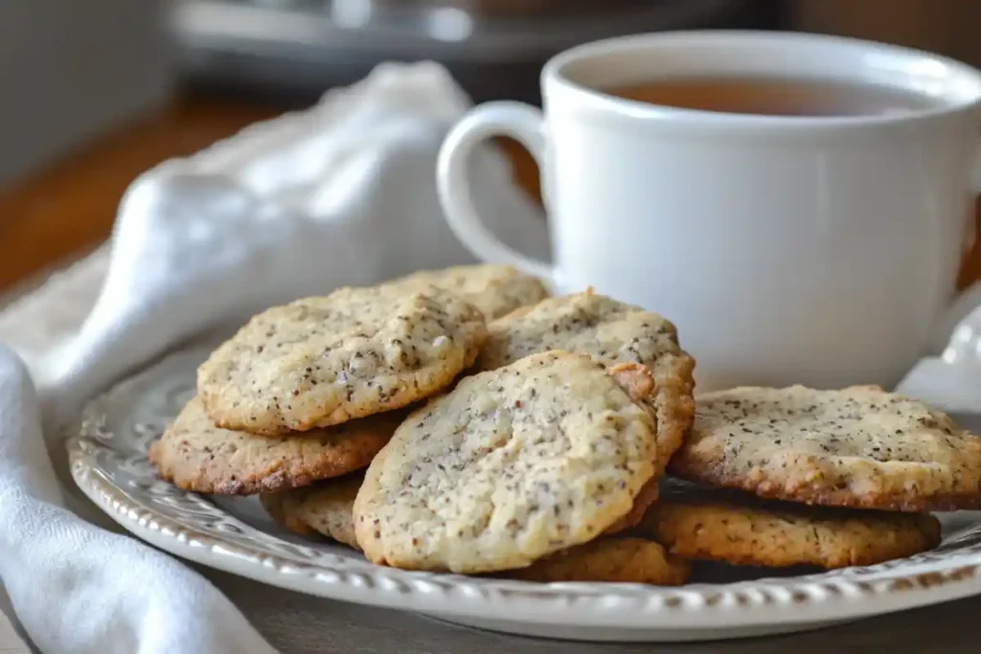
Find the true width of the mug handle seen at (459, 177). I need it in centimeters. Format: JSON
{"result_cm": 2.7}
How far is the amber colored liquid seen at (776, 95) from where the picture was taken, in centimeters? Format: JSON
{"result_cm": 48.9}
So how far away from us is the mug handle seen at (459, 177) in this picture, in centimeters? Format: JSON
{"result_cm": 48.1}
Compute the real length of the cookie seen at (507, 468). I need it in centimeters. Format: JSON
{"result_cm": 5.7}
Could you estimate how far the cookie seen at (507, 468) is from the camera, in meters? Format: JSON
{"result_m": 0.349}
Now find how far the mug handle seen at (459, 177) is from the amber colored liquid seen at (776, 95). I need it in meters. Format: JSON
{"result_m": 0.084}
